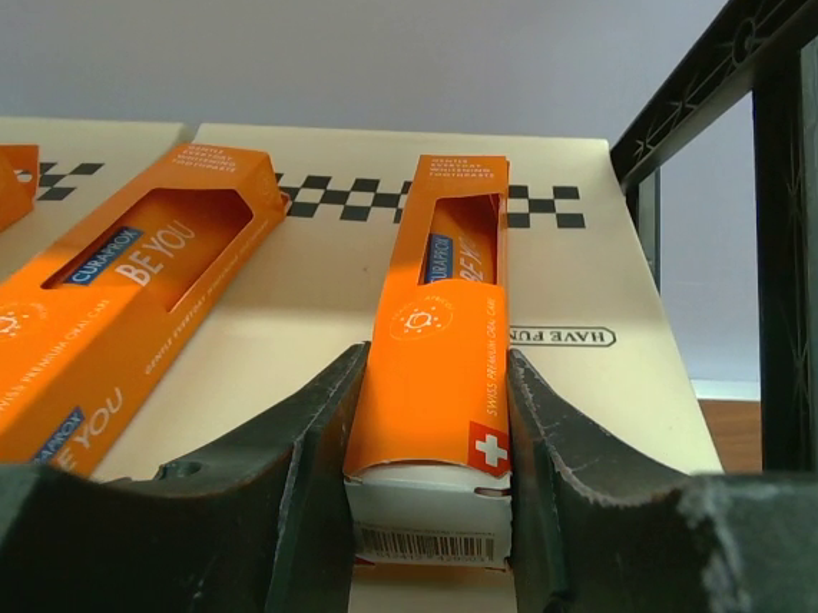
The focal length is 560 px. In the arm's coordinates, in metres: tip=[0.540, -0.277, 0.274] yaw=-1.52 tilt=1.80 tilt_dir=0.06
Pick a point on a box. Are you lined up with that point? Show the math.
Box: pixel (100, 312)
Going straight down, the gripper lands at: (436, 366)
Gap right in the picture ≈ -0.088 m
Gap up in the picture ≈ 0.005 m
Picture right, in the arm's axes = (cos(yaw), sin(yaw)) = (cos(-1.52), sin(-1.52)) = (0.051, -0.999)
Picture up, in the arm's axes = (-sin(yaw), cos(yaw)) = (0.999, 0.051)
Move = gap right * picture right + gap up * picture up = -0.088 * (0.051, -0.999) + 0.005 * (0.999, 0.051) = (0.001, 0.088) m
New position = tip + move = (0.540, -0.277) + (0.001, 0.088) = (0.541, -0.189) m
Length of the move = sqrt(0.001^2 + 0.088^2) = 0.088 m
Lined up (within 0.02 m)? 0.088 >= 0.02, so no
